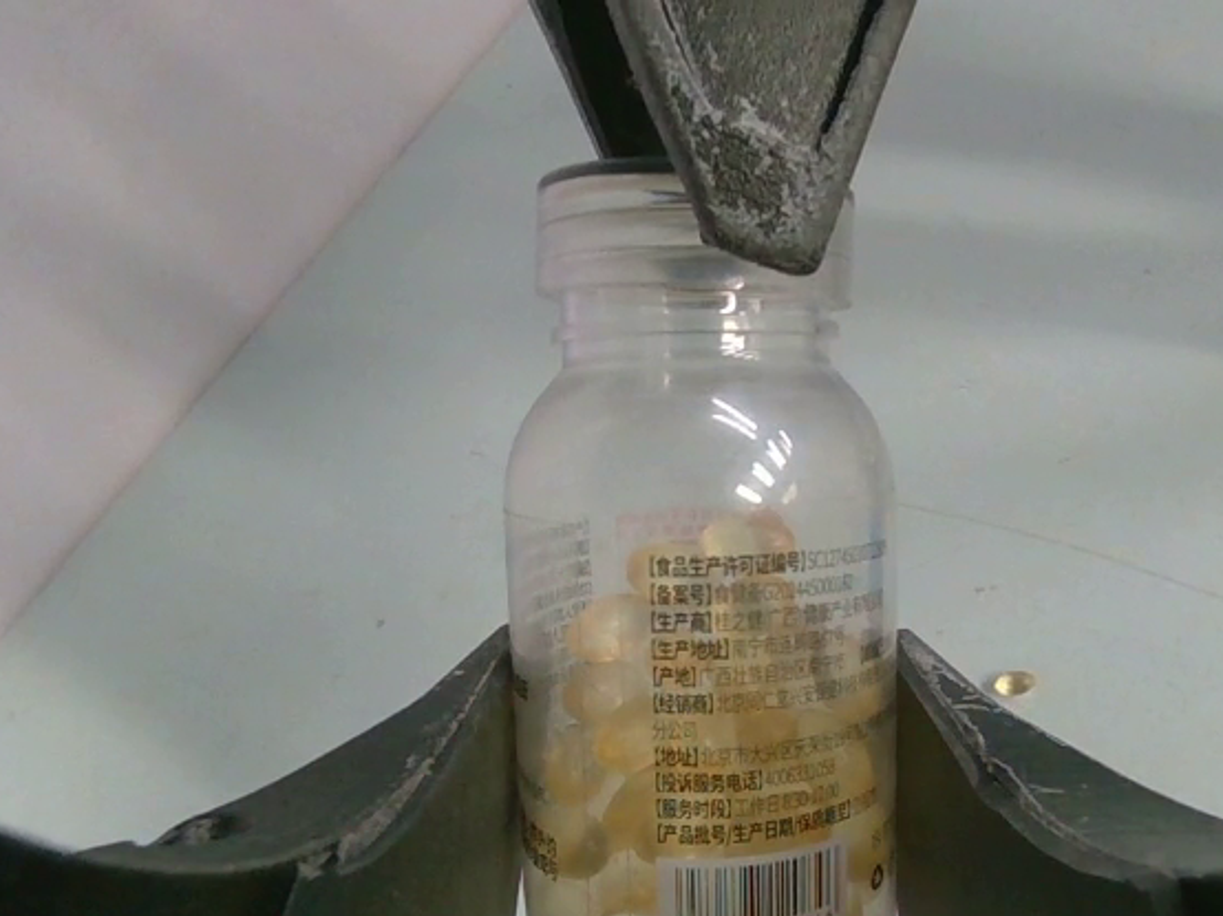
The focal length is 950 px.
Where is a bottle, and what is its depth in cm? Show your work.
Position in the image: (698, 469)
Edges: (512, 597), (889, 591)
Size in the image = sqrt((889 - 512)**2 + (597 - 591)**2) = 377 px
Physical size ~ 4.6 cm
Distance from the camera = focal length * physical size / size in the image = 950 * 4.6 / 377 = 11.6 cm
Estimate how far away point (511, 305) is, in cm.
57.2
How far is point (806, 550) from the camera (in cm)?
10.6
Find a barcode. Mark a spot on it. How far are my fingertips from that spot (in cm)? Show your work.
Where the fingertips would meet: pixel (718, 653), depth ~ 14.9 cm
Barcode: pixel (745, 899), depth ~ 10.9 cm
Forward = object depth - fingertip depth = 10.9 - 14.9 = -4.0 cm
Right of the fingertips ~ 0.3 cm
Down from the fingertips ~ 2.4 cm
Distance = sqrt(forward**2 + right**2 + down**2) = sqrt((-4.0)**2 + 0.3**2 + 2.4**2) = 4.7 cm
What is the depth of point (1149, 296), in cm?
44.2
